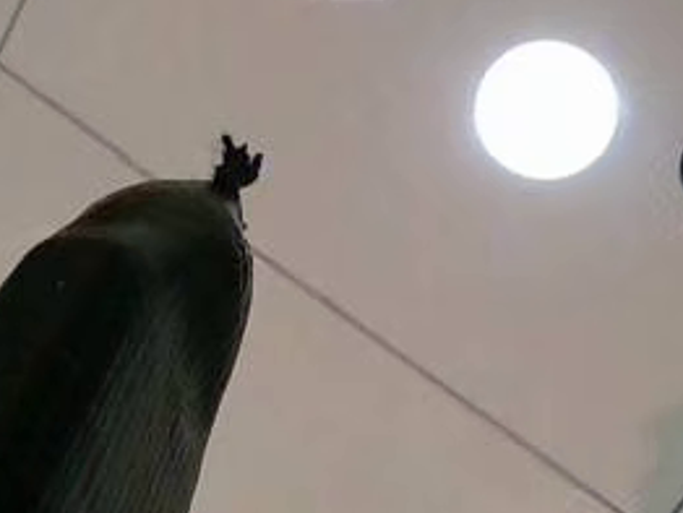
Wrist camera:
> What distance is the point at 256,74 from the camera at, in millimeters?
737
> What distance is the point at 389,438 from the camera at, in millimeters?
774
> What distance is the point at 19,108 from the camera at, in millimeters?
823
